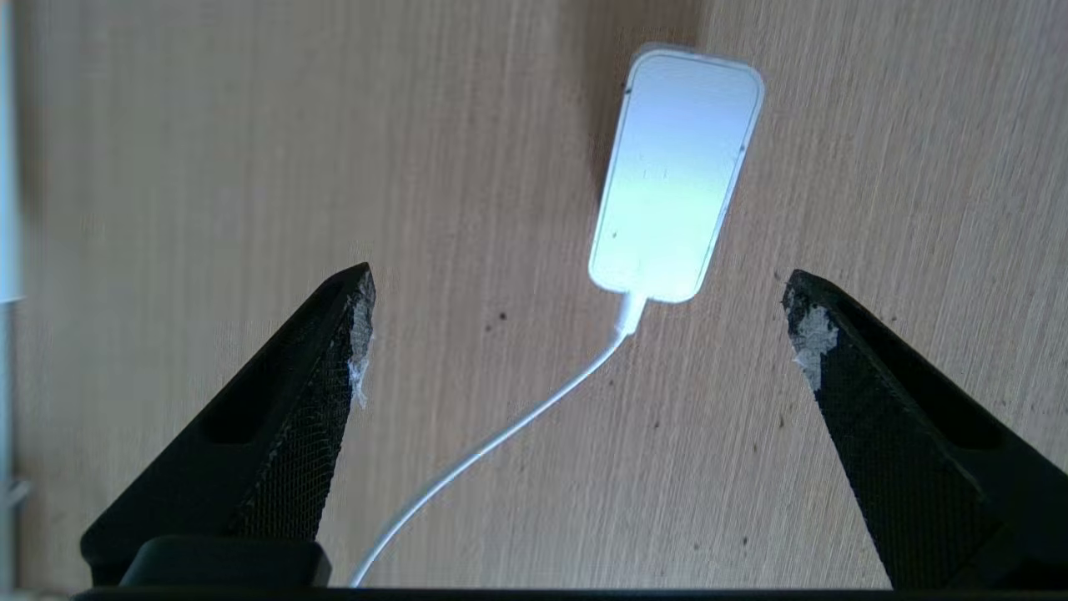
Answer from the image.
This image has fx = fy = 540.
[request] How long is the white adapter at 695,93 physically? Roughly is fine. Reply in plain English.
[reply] From one end to the other, the white adapter at 695,93 is roughly 5 cm.
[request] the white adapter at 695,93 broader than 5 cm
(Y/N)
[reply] N
